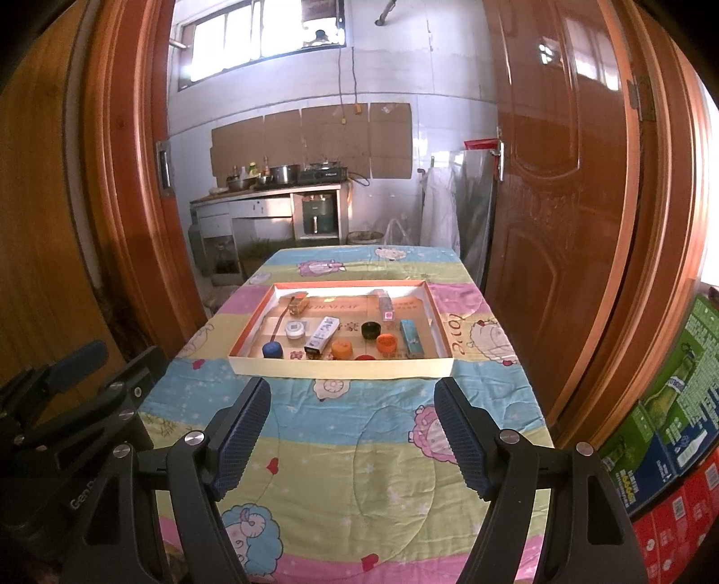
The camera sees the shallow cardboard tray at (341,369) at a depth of 13.4 in.
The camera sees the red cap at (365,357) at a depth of 14.4 in.
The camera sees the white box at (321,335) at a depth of 16.2 in.
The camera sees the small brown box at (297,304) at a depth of 18.8 in.
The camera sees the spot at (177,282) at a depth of 16.0 in.
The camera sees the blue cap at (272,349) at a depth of 15.3 in.
